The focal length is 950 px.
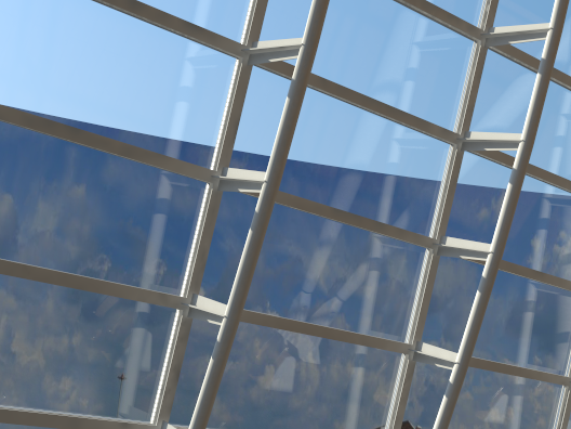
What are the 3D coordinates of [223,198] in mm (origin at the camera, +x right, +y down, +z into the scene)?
(-540, -133, 8427)

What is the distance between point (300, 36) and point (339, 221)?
5.78 feet

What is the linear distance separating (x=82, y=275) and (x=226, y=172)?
149 centimetres

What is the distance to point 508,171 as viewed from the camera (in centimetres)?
1044

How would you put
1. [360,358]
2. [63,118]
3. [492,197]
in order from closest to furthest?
[63,118]
[360,358]
[492,197]

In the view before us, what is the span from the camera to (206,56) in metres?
8.23

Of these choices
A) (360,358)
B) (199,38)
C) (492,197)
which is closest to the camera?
(199,38)

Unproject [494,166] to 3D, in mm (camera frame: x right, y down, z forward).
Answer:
(2277, -523, 10300)

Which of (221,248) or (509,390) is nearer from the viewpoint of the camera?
(221,248)

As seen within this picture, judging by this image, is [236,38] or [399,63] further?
[399,63]

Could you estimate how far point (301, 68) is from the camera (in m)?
7.59

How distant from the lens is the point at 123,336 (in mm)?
7981

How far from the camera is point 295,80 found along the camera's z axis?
7.60 metres

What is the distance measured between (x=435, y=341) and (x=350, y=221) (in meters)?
1.81

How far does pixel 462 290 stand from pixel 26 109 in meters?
5.01

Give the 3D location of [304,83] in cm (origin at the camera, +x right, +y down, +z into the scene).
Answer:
(15, -102, 761)

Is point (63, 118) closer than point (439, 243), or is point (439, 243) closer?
point (63, 118)

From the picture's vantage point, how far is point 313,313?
29.7 ft

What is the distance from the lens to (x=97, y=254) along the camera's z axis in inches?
307

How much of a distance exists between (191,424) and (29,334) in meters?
1.45

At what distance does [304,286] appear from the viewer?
8.98 m

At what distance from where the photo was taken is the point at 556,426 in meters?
11.2

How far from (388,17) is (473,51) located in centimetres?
119
